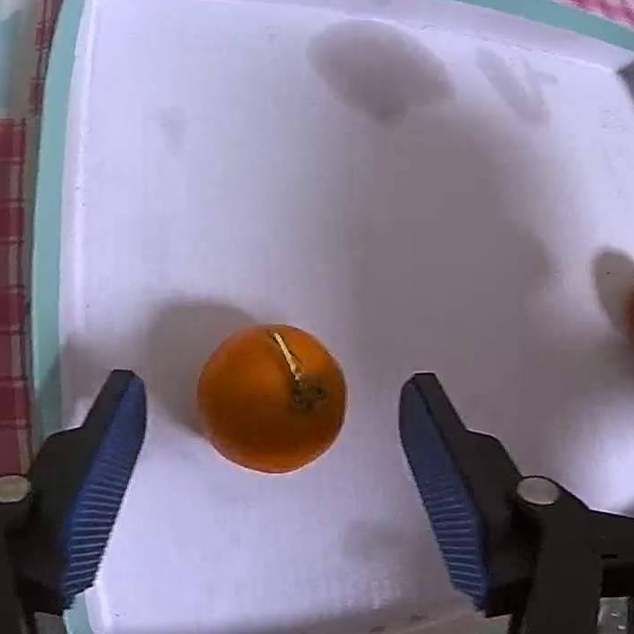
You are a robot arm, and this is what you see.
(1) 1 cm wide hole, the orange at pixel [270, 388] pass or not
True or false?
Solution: false
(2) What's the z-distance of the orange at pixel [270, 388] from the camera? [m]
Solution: Its depth is about 0.119 m.
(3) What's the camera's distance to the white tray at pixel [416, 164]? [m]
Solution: Maybe 0.192 m.
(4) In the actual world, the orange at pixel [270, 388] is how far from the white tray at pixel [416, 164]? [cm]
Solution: That's roughly 10.8 cm.
